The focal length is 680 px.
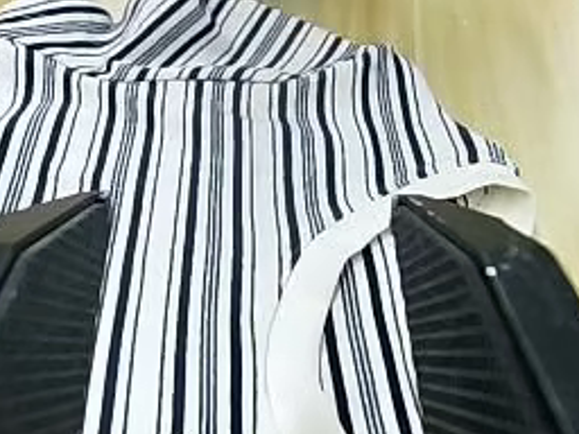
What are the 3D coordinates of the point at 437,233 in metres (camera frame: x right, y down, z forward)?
(0.018, 0.002, 0.084)

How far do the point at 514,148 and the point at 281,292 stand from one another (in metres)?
0.129

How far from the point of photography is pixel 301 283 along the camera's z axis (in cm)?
22.1

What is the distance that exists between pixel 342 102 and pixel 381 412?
142 mm

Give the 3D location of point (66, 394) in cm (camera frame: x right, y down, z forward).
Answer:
(-2.7, 2.1, 8.4)

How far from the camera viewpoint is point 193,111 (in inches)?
10.99

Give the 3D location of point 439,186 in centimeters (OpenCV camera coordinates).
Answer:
(5.4, -1.1, 24.9)

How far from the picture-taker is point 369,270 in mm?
227

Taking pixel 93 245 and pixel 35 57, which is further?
pixel 35 57

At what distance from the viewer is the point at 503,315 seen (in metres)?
0.067

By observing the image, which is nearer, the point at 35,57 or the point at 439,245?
the point at 439,245

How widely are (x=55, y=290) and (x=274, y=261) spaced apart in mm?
150

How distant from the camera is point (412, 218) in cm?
9.4

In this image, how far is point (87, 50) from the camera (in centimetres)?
29.6

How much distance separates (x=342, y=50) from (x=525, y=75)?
0.291 ft

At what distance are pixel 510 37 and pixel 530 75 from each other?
0.036 metres

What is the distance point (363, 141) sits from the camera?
27.4cm

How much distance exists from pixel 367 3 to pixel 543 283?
1.050 ft

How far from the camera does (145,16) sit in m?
0.313

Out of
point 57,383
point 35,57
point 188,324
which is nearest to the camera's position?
point 57,383

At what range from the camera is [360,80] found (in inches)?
11.91

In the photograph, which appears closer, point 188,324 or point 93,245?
point 93,245

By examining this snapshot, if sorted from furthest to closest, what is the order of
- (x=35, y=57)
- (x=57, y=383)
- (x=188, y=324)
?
1. (x=35, y=57)
2. (x=188, y=324)
3. (x=57, y=383)
